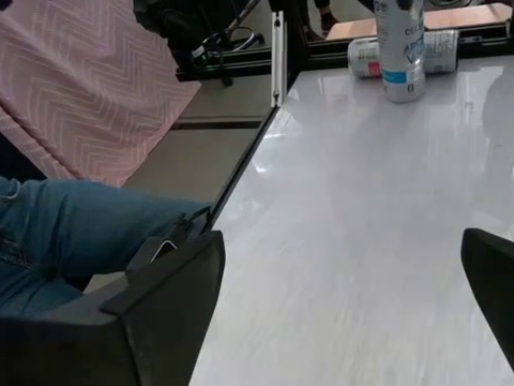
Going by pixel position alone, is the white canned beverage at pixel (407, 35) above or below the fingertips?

Above

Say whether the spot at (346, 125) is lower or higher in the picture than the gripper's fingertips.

Higher

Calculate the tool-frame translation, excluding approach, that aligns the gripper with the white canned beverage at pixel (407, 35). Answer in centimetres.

10.8 centimetres to the right / 8.7 centimetres up

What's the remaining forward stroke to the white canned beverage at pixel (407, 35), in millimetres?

Roughly 374 millimetres

